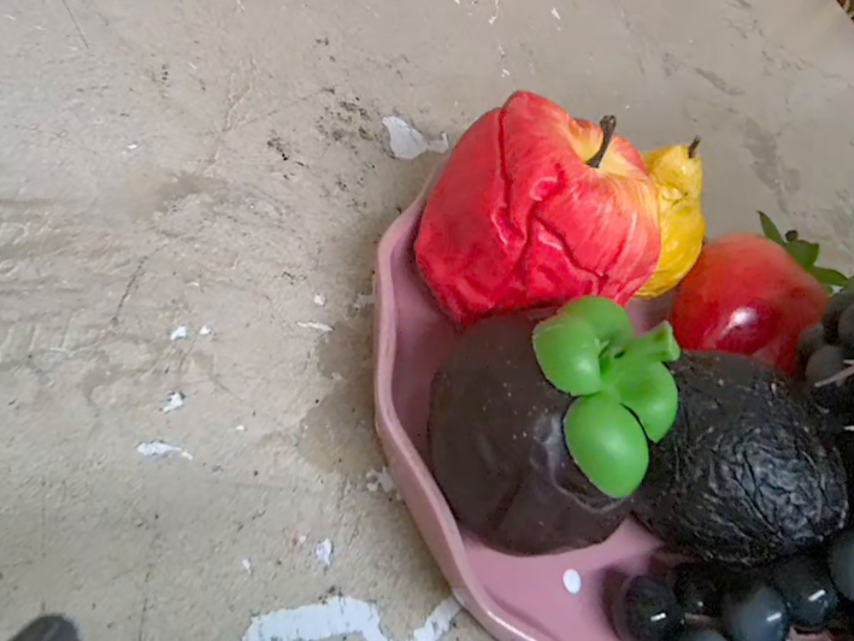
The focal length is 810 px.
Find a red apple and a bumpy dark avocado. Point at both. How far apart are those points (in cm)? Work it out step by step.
Red apple: at (540, 213), depth ≈ 22.9 cm
Bumpy dark avocado: at (741, 495), depth ≈ 22.6 cm
Offset in the image plane ≈ 9.2 cm
Depth offset = 22.9 − 22.6 = 0.3 cm
Straight-line distance = √(offset in the image plane² + depth offset²) = √(9.2² + 0.3²) = 9.2 cm
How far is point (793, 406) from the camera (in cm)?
23.7
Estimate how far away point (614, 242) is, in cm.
23.3
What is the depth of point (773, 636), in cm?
21.6
